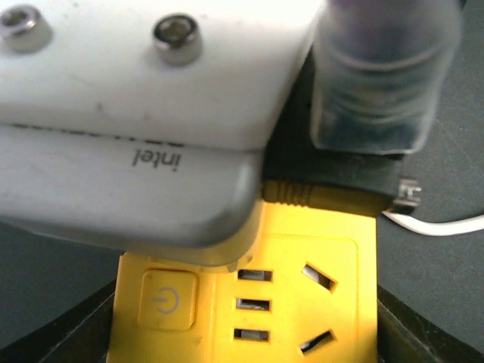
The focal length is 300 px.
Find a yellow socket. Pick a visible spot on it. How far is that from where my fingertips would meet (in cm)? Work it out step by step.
Where the fingertips would meet: at (244, 286), depth ≈ 9.6 cm
Yellow socket: at (302, 302), depth ≈ 7.4 cm
Forward = object depth - fingertip depth = 7.4 - 9.6 = -2.2 cm
Right of the fingertips ≈ 1.5 cm
Down from the fingertips ≈ -0.3 cm
Distance = √(forward² + right² + down²) = √((-2.2)² + 1.5² + (-0.3)²) = 2.7 cm
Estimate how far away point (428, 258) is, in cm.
16.7
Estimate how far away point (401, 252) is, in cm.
16.9
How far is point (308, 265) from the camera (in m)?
0.077
